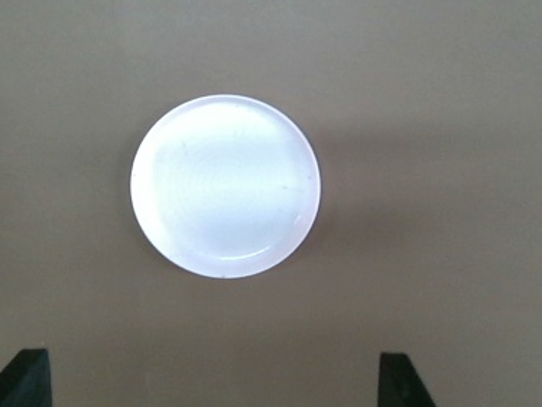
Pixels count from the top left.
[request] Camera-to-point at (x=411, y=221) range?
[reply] about 0.578 metres
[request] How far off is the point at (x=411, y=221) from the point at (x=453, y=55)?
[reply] about 0.170 metres
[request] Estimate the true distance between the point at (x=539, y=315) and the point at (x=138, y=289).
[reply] about 0.427 metres
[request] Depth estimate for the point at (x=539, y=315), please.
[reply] about 0.608 metres
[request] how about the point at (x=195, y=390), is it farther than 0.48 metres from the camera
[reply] yes
